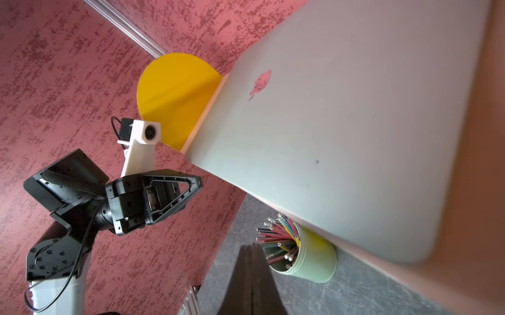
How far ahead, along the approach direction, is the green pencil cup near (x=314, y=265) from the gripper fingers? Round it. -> 18 cm.
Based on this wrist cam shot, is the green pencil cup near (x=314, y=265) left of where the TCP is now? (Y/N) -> N.
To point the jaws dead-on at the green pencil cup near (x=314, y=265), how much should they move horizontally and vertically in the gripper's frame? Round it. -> 14 cm right; 29 cm down.
